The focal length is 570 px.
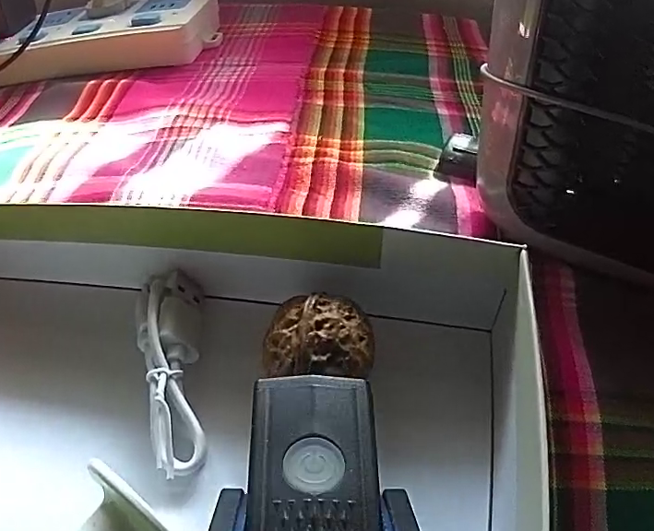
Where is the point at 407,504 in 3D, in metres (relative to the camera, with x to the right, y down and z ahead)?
(0.016, 0.047, 0.104)

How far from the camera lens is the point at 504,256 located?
14.5 centimetres

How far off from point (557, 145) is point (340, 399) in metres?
0.10

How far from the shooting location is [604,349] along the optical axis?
0.17 metres

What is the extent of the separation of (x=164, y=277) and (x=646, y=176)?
148 mm

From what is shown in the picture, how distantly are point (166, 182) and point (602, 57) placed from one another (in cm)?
16.6

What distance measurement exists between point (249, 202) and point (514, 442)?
0.440ft

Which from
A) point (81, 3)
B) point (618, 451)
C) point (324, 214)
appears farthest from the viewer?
point (81, 3)

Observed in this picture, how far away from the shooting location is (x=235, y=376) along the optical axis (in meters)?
0.15

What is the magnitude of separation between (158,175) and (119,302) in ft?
0.24

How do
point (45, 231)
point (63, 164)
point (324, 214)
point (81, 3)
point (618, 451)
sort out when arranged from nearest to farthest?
point (618, 451), point (45, 231), point (324, 214), point (63, 164), point (81, 3)

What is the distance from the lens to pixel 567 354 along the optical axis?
165 mm

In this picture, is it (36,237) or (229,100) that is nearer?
(36,237)

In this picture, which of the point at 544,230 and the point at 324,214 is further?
the point at 324,214

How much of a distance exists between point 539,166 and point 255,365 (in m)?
0.10

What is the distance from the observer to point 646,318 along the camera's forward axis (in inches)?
6.92

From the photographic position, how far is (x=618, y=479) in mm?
134

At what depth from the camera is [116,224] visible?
15.8 cm

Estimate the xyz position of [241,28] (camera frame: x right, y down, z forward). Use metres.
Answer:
(-0.056, -0.164, 0.362)

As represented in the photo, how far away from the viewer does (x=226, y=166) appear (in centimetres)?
23.2

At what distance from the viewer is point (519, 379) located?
0.12m

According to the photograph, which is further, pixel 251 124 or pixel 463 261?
pixel 251 124

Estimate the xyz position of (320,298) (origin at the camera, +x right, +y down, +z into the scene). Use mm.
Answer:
(-2, 8, 145)
